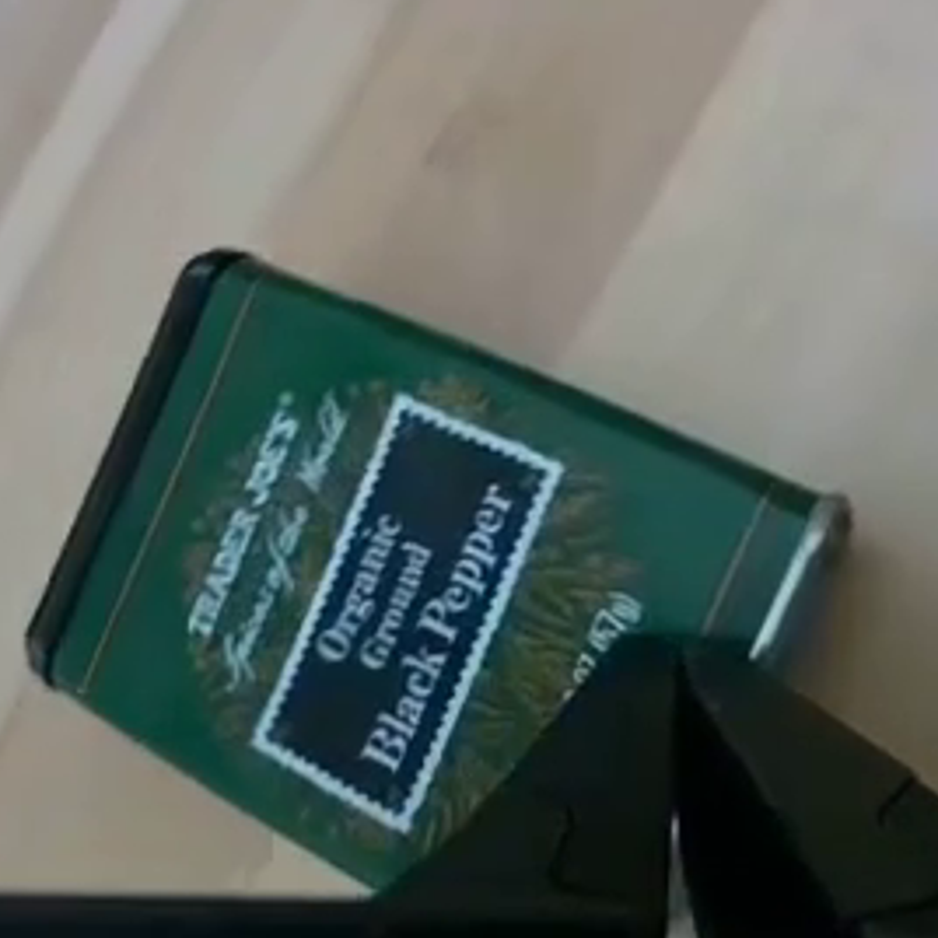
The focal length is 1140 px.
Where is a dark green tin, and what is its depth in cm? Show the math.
Location: (379, 533)
Edge pixels: (322, 856), (523, 371)
Size in the image = √((523 − 322)² + (856 − 371)²) = 525 px
Actual size ≈ 5.5 cm
Depth = focal length × actual size / size in the image = 1140 × 5.5 / 525 = 11.9 cm
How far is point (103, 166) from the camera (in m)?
0.175
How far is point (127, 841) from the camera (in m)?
0.164
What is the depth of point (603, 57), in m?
0.153
